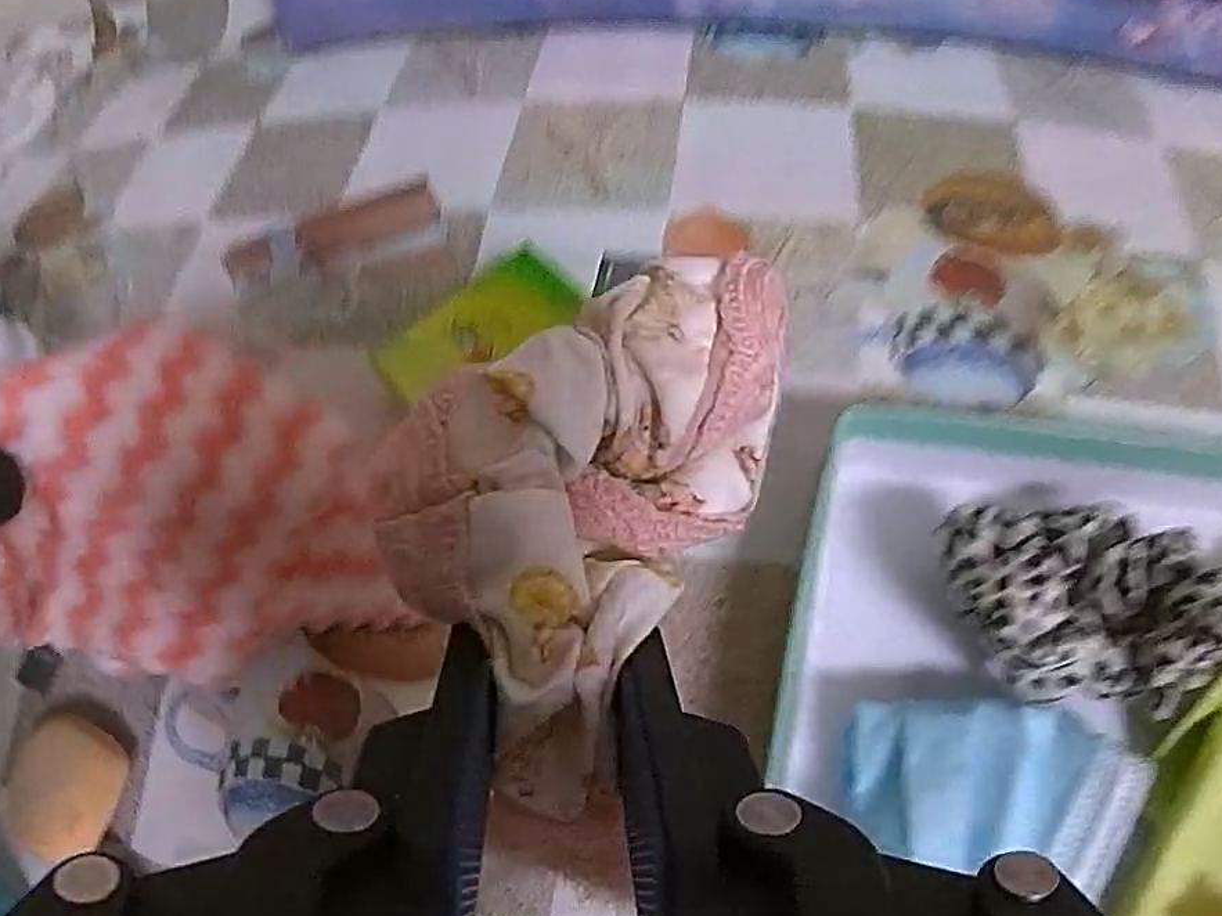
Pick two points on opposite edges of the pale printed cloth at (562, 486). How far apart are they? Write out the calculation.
Real span ≈ 4.4 cm
Opposite edges: (416, 406), (680, 552)
Span in pixels = √((680 - 416)² + (552 - 406)²) = 302 px
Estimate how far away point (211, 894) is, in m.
0.066
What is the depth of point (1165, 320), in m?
0.231
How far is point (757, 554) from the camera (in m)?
0.229
